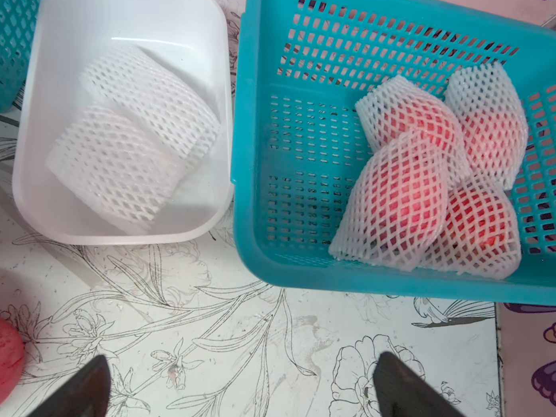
Measured from the fingertips, the white tray at 165,16 is 335 millimetres away.
